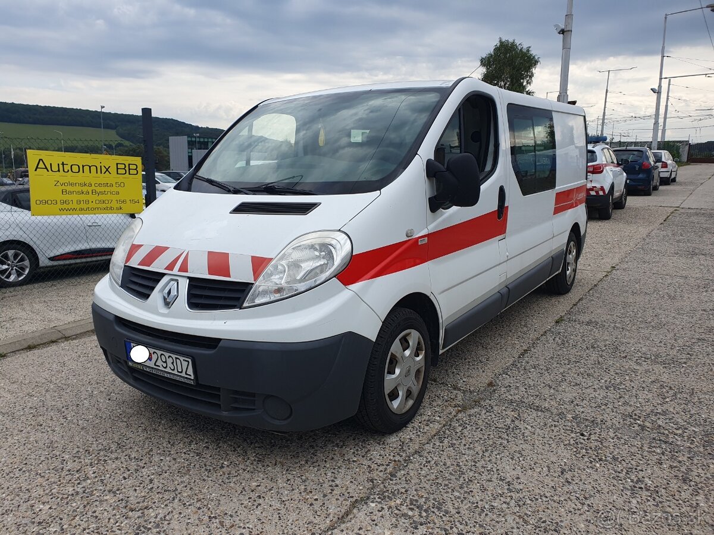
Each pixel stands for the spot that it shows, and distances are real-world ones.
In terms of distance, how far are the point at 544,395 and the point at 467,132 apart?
1741mm

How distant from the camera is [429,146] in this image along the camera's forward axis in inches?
116

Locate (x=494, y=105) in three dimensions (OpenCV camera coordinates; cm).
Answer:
(96, -113, 373)

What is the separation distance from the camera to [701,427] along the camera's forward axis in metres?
2.97

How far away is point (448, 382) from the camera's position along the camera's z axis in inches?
141

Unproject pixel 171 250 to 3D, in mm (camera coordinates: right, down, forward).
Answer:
(-928, -85, 2668)

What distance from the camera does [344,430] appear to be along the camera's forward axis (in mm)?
2943

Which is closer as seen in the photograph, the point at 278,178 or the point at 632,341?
the point at 278,178

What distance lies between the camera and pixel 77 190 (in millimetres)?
6297

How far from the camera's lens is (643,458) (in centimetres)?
265

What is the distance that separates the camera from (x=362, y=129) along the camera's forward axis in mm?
3143

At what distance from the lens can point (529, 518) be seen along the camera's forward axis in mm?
2225

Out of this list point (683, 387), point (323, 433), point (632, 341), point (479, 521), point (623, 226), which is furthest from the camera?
point (623, 226)

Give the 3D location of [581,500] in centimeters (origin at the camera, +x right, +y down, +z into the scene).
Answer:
(98, 102, 233)

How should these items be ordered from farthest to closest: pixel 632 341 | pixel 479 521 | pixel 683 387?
pixel 632 341 > pixel 683 387 > pixel 479 521

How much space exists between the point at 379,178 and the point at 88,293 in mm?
4569

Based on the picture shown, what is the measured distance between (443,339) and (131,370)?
1.74 m

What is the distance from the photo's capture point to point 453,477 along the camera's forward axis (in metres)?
2.51

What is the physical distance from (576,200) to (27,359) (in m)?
5.32

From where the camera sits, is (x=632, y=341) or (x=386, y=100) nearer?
(x=386, y=100)

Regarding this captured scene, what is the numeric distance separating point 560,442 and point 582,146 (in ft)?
13.3

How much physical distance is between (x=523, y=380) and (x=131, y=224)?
2.72 meters

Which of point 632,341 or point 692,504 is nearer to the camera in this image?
point 692,504
